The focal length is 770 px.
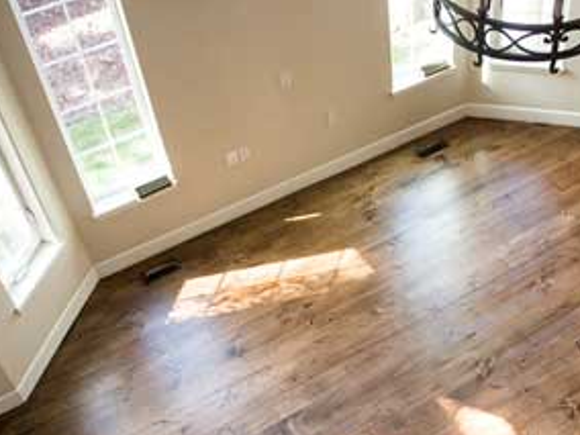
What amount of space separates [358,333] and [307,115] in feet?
6.39

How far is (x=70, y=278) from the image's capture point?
5.84 meters

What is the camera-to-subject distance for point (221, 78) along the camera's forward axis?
19.0 ft

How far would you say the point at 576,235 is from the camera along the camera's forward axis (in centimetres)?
579

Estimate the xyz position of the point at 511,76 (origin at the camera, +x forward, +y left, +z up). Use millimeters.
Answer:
(6811, -1981, 1263)

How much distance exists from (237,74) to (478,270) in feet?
7.50

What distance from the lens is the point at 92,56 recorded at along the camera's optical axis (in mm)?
5470

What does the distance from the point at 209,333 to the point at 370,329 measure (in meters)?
1.14

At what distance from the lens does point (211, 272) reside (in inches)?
238

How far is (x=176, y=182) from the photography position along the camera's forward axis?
605cm

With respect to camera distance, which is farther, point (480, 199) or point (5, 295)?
point (480, 199)

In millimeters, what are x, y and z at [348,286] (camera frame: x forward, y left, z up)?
(5705, -434, -515)

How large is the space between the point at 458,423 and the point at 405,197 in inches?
90.0

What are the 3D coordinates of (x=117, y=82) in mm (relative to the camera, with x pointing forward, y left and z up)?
(5644, 1164, 917)

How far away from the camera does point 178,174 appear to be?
6.04 metres

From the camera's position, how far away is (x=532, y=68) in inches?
263

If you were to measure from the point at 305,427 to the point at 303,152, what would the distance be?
2520 mm

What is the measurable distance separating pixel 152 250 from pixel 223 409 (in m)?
1.70

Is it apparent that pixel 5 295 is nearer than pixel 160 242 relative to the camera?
Yes

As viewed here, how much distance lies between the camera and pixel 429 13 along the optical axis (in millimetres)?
6544
